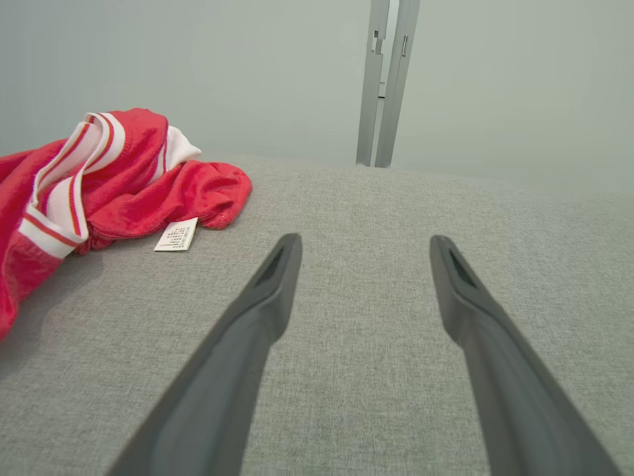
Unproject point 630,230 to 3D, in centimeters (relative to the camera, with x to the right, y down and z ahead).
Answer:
(34.1, -0.7, 30.4)

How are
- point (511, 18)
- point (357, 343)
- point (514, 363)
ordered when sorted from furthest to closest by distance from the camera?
point (511, 18), point (357, 343), point (514, 363)

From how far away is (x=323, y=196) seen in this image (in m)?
0.336

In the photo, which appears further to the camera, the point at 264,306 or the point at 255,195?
the point at 255,195

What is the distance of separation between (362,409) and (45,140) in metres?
0.912

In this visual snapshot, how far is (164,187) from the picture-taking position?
293 mm

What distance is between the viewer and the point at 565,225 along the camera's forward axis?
0.305 meters

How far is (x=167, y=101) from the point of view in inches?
26.60

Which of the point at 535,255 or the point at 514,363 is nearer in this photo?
the point at 514,363

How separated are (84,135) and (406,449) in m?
0.341

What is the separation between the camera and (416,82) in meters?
0.601

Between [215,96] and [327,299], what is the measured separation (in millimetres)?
585

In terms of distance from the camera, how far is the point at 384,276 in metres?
0.243

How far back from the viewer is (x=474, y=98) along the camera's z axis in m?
0.604

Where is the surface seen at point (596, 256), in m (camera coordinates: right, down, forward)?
(0.257, 0.017, 0.264)

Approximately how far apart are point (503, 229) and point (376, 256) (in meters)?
0.138

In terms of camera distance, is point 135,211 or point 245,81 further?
point 245,81

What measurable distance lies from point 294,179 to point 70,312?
0.753 ft

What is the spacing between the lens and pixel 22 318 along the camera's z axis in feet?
0.706

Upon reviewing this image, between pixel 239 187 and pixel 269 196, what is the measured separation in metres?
0.030

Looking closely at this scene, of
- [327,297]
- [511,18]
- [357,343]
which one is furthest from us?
[511,18]

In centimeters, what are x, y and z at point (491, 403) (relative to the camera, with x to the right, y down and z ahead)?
(3.4, 3.3, 5.9)

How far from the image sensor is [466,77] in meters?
0.583
